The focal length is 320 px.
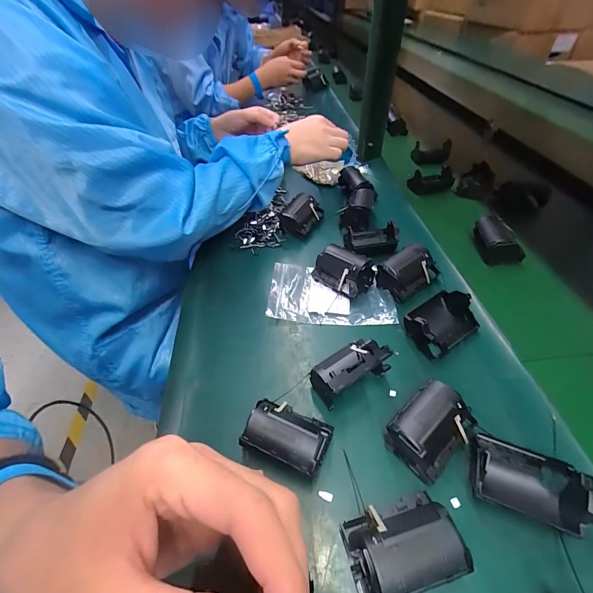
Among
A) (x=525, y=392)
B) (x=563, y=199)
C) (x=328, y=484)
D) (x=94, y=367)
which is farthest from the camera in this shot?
(x=563, y=199)

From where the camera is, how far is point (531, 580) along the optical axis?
0.701ft

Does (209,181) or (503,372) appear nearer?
(503,372)

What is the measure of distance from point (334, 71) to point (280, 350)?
1196 millimetres

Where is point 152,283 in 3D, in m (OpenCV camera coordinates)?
(-0.227, -0.021, 0.501)

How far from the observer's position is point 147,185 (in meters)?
0.369

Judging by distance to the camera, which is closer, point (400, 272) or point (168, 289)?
point (400, 272)

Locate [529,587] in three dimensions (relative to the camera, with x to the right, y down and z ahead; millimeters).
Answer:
(154, 193, 211)

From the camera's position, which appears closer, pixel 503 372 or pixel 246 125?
pixel 503 372

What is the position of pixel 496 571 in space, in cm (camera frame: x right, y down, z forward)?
(13.7, 18.8, 21.8)

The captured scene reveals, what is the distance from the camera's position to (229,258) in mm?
468

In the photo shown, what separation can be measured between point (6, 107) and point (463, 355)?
1.649ft

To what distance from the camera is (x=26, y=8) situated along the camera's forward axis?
288mm

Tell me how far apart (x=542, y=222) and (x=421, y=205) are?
1.226ft

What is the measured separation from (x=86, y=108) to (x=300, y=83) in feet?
2.841

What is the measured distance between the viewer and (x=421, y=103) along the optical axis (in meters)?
1.030

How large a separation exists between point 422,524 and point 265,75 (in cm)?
113.1

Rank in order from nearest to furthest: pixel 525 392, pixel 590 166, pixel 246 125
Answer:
pixel 525 392 → pixel 246 125 → pixel 590 166

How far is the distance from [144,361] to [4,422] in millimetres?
272

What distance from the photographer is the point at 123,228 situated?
1.261 ft

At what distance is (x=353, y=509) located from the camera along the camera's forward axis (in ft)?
0.819

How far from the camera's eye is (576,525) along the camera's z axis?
21.2cm

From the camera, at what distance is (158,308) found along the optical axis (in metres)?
0.532
